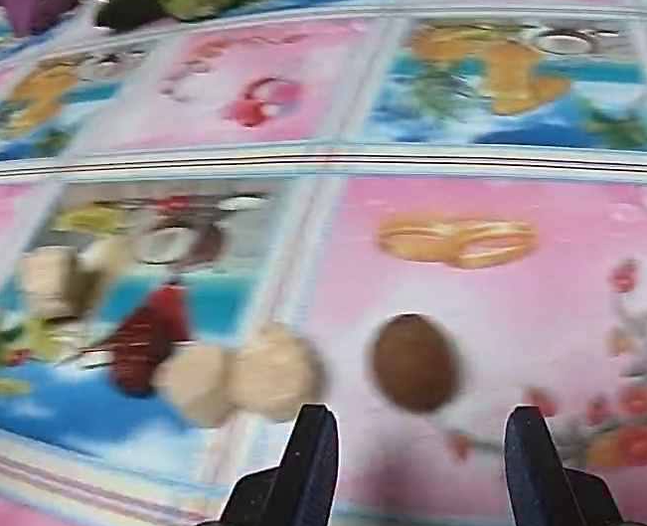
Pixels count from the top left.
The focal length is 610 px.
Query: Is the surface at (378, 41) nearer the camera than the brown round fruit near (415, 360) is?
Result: No
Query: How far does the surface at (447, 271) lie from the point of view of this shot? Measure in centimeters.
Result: 19.2 centimeters
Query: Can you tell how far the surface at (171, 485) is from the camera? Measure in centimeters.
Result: 16.1 centimeters
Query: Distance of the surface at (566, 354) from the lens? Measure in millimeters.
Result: 161 millimeters
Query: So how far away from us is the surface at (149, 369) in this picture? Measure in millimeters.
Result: 182 millimeters
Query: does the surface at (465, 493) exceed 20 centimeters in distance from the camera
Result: No
